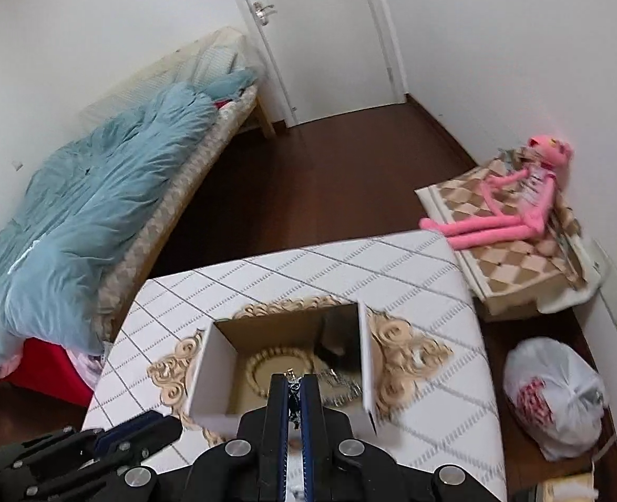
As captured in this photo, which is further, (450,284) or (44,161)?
(44,161)

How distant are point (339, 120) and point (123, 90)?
170.8 cm

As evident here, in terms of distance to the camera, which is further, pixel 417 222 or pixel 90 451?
pixel 417 222

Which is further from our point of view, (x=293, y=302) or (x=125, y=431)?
(x=293, y=302)

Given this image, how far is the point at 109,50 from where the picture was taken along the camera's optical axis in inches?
72.55

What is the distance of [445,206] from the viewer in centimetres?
84.9

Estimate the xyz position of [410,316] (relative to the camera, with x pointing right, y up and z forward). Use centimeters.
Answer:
(12.4, -7.6, 37.4)

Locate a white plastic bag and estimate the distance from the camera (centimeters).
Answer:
(556,400), 42.2 centimeters

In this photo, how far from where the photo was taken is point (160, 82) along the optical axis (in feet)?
6.610

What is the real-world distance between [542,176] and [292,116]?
2.084 m

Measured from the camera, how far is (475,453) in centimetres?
23.1

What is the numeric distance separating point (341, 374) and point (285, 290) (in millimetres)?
167

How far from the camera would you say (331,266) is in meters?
0.475

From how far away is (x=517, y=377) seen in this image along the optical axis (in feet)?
1.810

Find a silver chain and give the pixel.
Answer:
(294, 395)

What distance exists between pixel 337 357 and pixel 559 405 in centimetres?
47.5

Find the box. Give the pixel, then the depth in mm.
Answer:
(204, 373), 316 mm

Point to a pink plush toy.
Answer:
(510, 205)

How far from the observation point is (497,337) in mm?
723

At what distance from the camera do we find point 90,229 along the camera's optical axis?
0.634m

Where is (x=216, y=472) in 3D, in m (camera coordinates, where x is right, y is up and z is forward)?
(-0.021, -0.050, 0.059)
